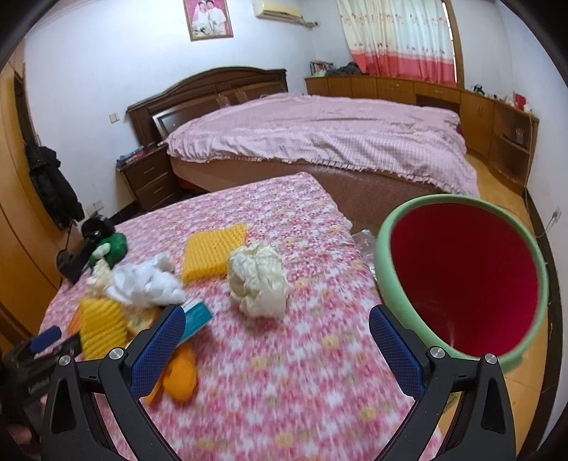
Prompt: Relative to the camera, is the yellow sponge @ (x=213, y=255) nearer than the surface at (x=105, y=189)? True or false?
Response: True.

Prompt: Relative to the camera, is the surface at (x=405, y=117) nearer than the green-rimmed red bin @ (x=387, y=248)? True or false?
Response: False.

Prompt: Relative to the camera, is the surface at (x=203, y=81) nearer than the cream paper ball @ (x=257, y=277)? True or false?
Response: False.

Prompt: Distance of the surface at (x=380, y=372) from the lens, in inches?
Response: 5.2

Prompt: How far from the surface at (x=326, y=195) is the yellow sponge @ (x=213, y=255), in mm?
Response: 199

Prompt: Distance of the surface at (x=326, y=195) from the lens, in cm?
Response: 33.7

